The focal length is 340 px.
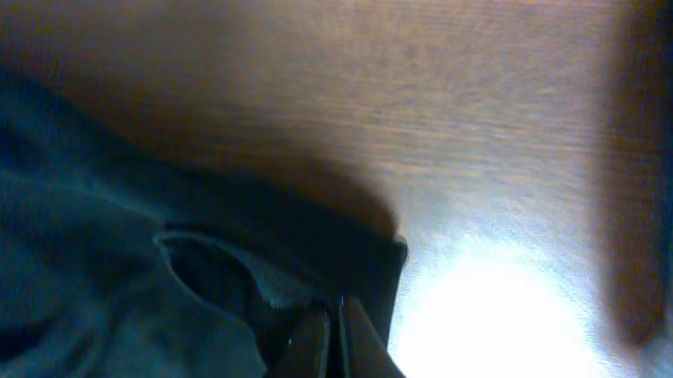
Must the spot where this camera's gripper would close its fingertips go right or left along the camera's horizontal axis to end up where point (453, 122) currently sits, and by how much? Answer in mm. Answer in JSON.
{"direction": "right", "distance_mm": 69}

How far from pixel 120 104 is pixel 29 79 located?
2.41 inches

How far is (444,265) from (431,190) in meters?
0.049

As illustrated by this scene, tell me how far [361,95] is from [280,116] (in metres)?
0.050

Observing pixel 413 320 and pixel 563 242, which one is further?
pixel 413 320

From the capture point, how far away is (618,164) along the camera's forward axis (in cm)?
18.9

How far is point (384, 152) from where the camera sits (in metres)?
0.205

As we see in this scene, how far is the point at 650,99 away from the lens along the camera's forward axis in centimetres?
18.0

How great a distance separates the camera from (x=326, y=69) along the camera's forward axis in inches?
7.81

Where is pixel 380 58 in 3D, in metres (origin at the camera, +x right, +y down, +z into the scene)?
(0.026, -0.074, 0.193)

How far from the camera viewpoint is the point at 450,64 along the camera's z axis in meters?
0.189

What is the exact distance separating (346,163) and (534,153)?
0.355 ft

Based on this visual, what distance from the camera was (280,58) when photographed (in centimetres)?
20.0

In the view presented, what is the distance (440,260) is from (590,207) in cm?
9.1

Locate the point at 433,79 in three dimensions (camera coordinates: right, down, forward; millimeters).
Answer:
(57, -61, 192)

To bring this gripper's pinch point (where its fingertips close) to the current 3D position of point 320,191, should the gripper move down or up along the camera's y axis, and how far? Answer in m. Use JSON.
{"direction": "up", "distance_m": 0.033}

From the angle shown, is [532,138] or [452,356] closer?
[532,138]

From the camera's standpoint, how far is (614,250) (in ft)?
0.656

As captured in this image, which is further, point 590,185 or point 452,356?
point 452,356

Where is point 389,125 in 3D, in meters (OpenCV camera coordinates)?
(0.033, -0.037, 0.201)

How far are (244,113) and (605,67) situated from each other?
0.665ft

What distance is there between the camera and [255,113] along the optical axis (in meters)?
0.209

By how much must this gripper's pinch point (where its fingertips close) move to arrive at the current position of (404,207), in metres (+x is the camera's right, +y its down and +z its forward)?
(0.044, -0.023, 0.116)

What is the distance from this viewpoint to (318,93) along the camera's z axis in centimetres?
20.2

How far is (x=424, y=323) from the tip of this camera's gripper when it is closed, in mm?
155
